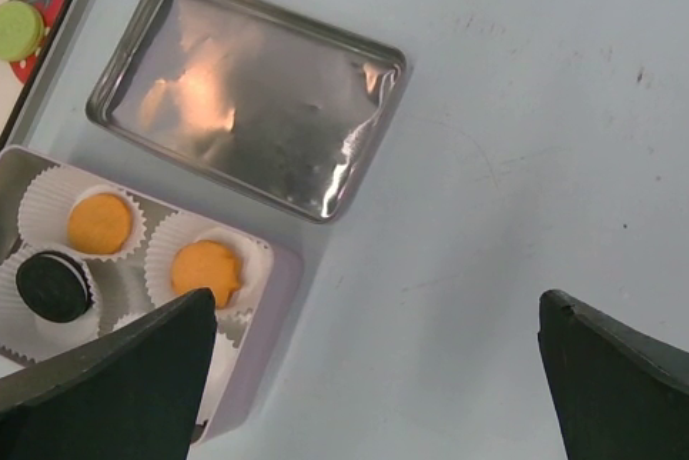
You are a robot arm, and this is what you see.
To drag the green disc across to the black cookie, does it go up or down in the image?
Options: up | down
down

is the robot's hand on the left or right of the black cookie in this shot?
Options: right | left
right

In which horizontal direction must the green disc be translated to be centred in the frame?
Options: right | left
right

